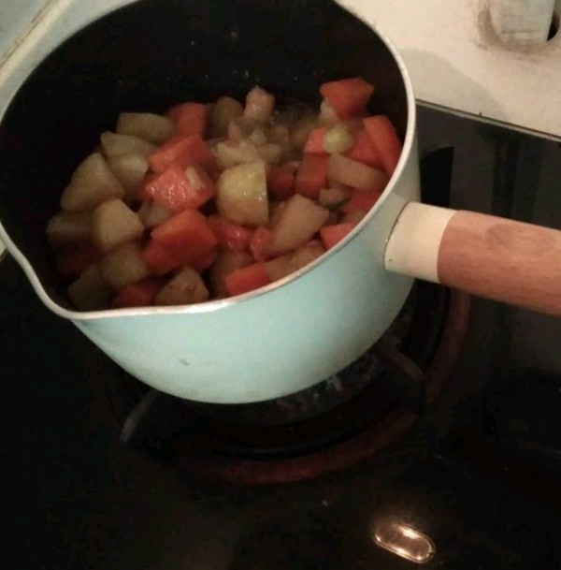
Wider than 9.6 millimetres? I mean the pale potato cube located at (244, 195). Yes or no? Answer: yes
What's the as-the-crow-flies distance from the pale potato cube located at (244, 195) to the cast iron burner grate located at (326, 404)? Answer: approx 104 millimetres
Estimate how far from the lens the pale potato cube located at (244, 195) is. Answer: Roughly 544 millimetres.
